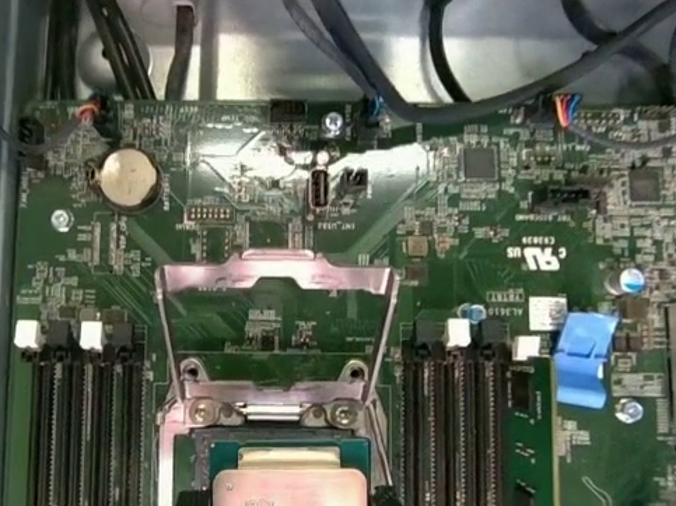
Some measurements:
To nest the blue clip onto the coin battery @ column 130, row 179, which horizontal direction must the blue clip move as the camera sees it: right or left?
Left.
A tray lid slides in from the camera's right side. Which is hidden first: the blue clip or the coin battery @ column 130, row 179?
The blue clip.
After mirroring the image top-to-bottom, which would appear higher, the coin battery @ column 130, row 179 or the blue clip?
The blue clip.
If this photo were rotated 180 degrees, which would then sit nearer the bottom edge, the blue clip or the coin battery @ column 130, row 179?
The coin battery.
